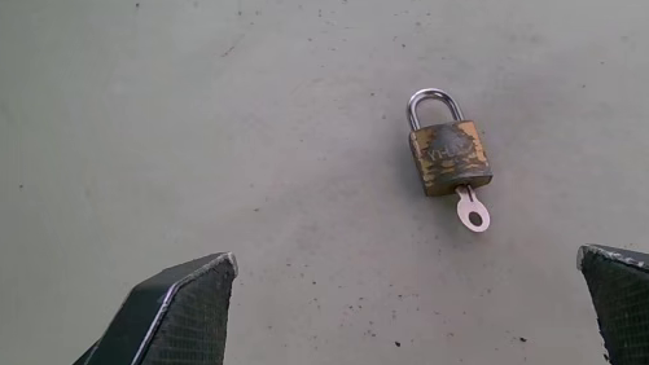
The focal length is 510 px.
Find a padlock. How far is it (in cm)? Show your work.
Pixel: (448, 152)
Opposite edges: (419, 170), (483, 150)
Size in pixels = √((483 − 419)² + (170 − 150)²) = 67 px
True size ≈ 2.4 cm
Distance = focal length × true size ÷ size in pixels = 510 × 2.4 ÷ 67 = 18.3 cm
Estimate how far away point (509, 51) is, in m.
0.210
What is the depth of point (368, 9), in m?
0.222
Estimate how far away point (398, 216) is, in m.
0.181
